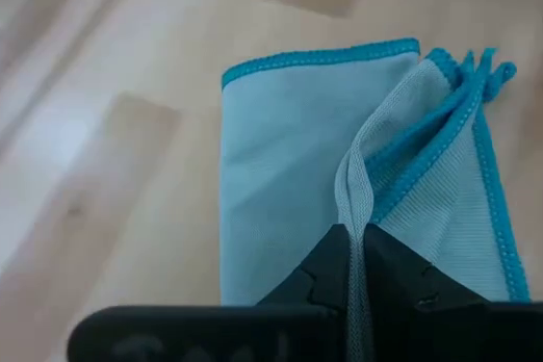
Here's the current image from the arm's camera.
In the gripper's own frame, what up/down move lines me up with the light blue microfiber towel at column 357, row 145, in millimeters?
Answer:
Up: 22 millimeters.
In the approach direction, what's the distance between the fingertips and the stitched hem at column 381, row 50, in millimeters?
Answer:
Roughly 65 millimeters.
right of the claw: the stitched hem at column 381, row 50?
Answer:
yes
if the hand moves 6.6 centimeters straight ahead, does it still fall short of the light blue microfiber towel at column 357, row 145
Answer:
no
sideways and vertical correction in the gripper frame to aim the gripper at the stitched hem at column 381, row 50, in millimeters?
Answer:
Right: 17 millimeters, up: 56 millimeters.
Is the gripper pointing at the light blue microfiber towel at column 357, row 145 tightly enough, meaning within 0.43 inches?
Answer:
no
